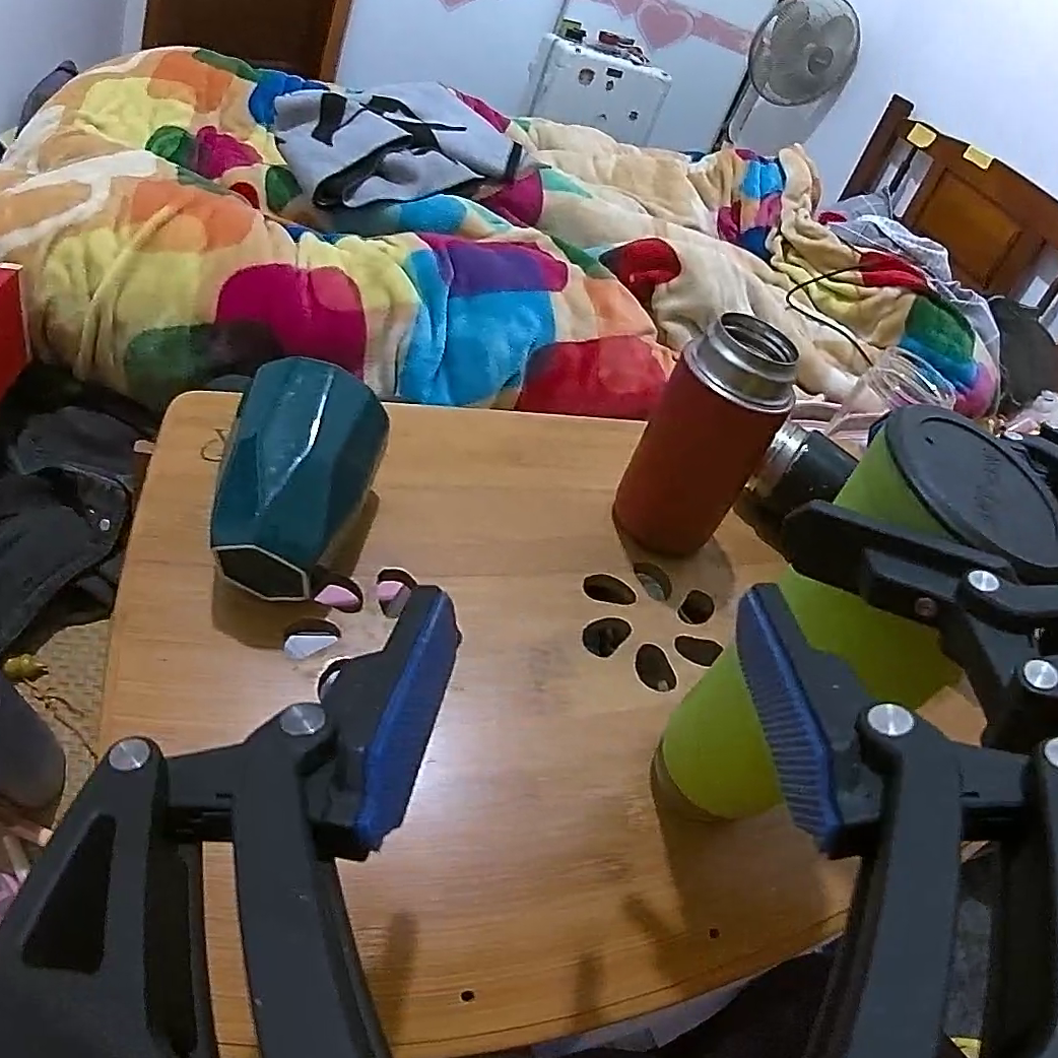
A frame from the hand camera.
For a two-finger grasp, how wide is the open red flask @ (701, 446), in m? around 0.059 m
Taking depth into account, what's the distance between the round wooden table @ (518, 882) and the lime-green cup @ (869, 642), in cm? around 15.5 cm
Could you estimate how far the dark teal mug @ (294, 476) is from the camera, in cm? around 22.1 cm
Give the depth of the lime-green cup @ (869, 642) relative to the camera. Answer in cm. around 14.4 cm
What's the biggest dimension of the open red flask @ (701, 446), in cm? around 13.5 cm
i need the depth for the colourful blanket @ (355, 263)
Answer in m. around 0.505 m
